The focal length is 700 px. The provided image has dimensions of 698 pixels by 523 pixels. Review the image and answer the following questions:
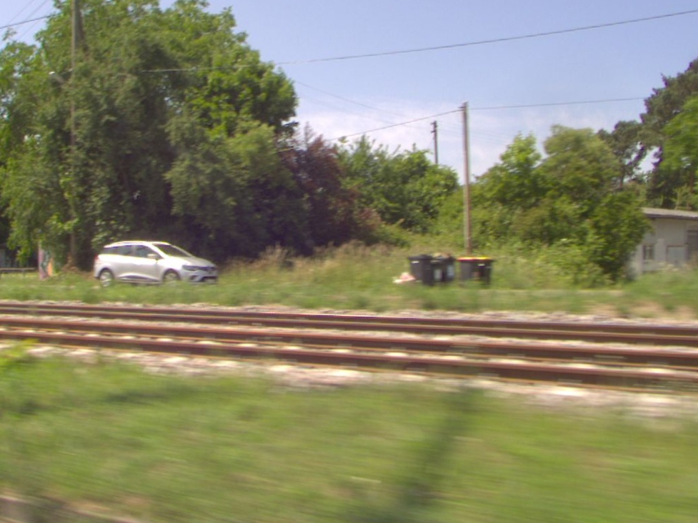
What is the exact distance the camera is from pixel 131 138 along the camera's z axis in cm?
2451

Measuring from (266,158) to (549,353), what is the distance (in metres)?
20.2

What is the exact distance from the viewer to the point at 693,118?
2774 centimetres

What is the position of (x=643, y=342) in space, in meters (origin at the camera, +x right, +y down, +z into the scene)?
(3.39, 0.92, 8.79)

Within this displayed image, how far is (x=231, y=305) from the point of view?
533 inches

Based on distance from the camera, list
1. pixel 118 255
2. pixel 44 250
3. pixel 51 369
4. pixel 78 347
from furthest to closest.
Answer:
pixel 44 250 → pixel 118 255 → pixel 78 347 → pixel 51 369

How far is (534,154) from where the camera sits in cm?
3597

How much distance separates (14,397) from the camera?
559 centimetres

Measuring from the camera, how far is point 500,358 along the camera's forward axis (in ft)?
25.6

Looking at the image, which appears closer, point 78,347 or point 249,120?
point 78,347

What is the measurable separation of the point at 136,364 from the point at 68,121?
20731 millimetres

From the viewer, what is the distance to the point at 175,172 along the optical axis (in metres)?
23.2

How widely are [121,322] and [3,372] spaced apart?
4.58 m

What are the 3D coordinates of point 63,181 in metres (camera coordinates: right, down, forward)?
(-10.47, -2.83, 24.62)

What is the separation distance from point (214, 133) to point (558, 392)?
24012 mm

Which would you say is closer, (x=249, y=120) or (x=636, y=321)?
(x=636, y=321)

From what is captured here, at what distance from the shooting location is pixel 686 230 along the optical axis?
49.5 metres

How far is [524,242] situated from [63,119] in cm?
2089

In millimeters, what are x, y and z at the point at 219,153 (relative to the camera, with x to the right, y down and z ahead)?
(-4647, -3749, 24741)

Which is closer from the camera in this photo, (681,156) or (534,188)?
(681,156)

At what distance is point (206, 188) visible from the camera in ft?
76.1

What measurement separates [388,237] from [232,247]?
843cm

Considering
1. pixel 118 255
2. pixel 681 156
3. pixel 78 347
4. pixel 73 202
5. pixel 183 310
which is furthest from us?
pixel 681 156
